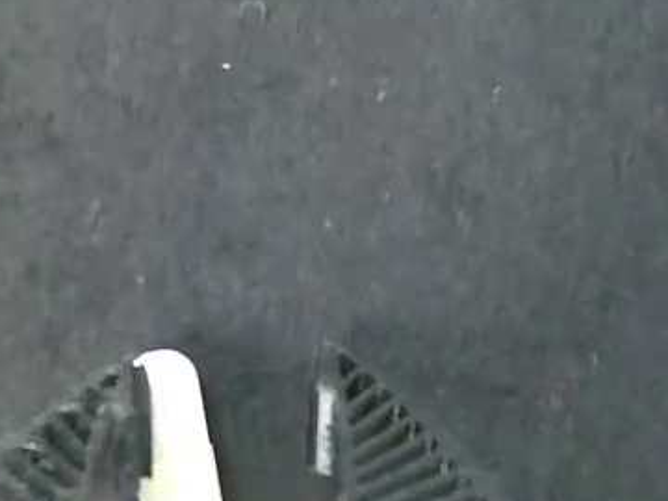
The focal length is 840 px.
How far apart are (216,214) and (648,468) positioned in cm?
8.3

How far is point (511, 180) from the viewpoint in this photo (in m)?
0.145

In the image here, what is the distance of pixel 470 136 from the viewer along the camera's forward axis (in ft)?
0.474

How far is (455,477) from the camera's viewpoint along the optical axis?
0.337 ft

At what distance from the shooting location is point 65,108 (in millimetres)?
130

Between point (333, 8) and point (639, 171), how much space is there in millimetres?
58

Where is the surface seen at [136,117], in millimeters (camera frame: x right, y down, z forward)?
(-32, -21, 132)

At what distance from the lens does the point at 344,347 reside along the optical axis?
0.447ft

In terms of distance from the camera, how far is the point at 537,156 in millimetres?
147

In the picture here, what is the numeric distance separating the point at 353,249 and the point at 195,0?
0.048 meters

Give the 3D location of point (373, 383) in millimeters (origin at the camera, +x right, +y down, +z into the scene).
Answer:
(6, 19, 119)

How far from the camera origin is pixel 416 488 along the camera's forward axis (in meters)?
0.101

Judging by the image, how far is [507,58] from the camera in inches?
5.80

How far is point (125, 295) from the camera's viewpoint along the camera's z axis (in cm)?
12.9

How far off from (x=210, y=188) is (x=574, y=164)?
0.061m

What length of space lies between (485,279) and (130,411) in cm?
6.3

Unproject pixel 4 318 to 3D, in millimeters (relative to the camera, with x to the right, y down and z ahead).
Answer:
(-51, 10, 125)

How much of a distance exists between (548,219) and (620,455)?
0.041 meters
